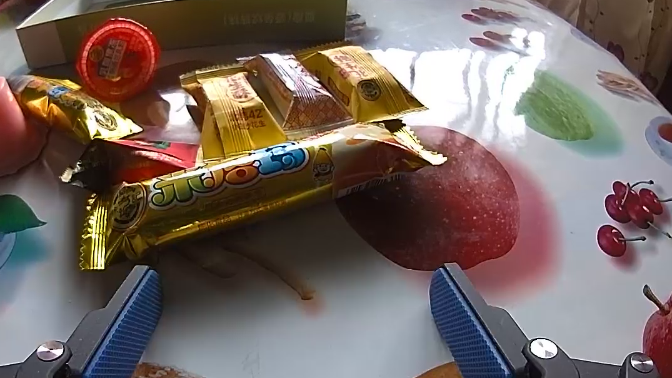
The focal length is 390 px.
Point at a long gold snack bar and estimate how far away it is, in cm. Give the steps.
Position in the image: (137, 218)
Edge pixels: (245, 154), (264, 217)
Apparent size = sqrt((264 - 245)^2 + (217 - 154)^2) = 66 px
Real size ≈ 2.2 cm
Distance = focal length * real size / apparent size = 390 * 2.2 / 66 = 13.0 cm
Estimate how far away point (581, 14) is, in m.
0.435
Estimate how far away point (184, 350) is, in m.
0.105
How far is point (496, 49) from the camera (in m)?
0.257
